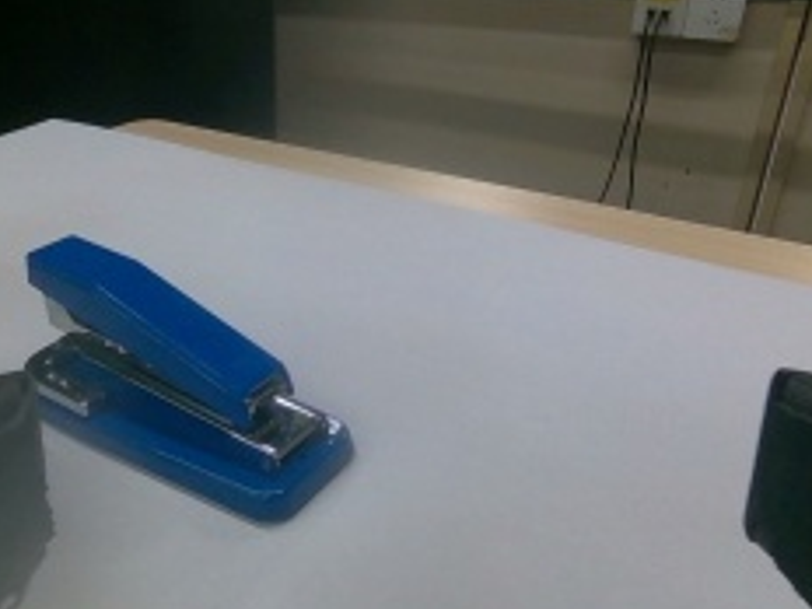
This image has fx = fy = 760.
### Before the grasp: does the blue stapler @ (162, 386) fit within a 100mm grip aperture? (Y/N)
Y

